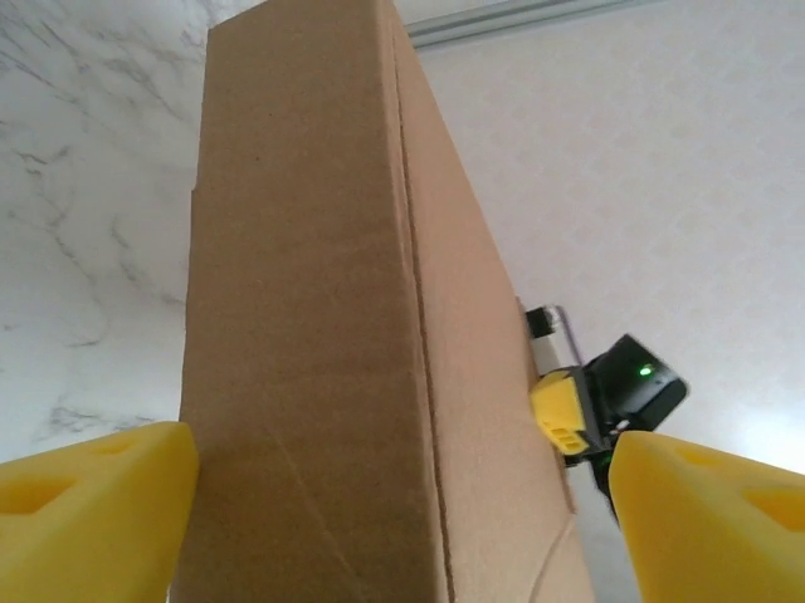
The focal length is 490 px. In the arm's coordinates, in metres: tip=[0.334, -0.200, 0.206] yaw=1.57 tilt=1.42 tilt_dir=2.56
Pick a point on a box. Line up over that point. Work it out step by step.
Box: at (315, 314)
Where the gripper would land: (405, 452)
Gap right in the image ≈ -0.019 m
Gap up in the image ≈ 0.023 m
Image right, in the arm's axes = (cos(yaw), sin(yaw)) = (cos(1.57), sin(1.57)) = (0.001, 1.000)
Image up, in the arm's axes = (-sin(yaw), cos(yaw)) = (-1.000, 0.001)
Move = gap right × image right + gap up × image up = -0.019 × (0.001, 1.000) + 0.023 × (-1.000, 0.001) = (-0.023, -0.019) m
Goal = tip + move = (0.334, -0.200) + (-0.023, -0.019) = (0.311, -0.219) m
Distance to move = √((-0.023)² + (-0.019)²) = 0.030 m
Lined up before moving (within 0.02 m)? 0.030 ≥ 0.02, so no
